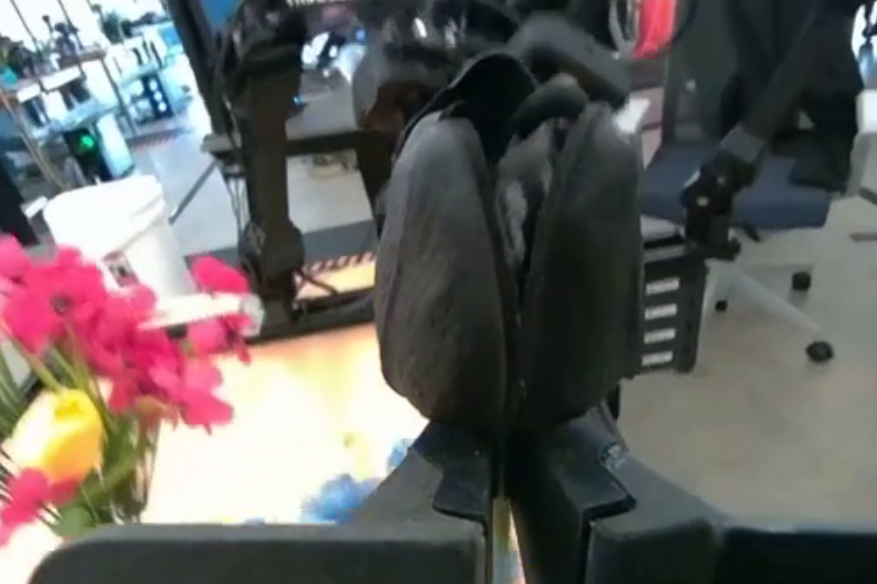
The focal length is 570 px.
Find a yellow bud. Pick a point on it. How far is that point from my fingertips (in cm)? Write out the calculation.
Where the fingertips would meet: at (490, 410), depth ≈ 11.0 cm
Yellow bud: at (69, 456), depth ≈ 24.5 cm
Ahead = object depth − fingertip depth = 24.5 − 11.0 = 13.5 cm
Right of the fingertips ≈ -17.1 cm
Down from the fingertips ≈ 4.5 cm
Distance = √(ahead² + right² + down²) = √(13.5² + (-17.1)² + 4.5²) = 22.2 cm
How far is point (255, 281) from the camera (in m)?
0.75
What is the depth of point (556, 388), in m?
0.09
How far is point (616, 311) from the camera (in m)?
0.09
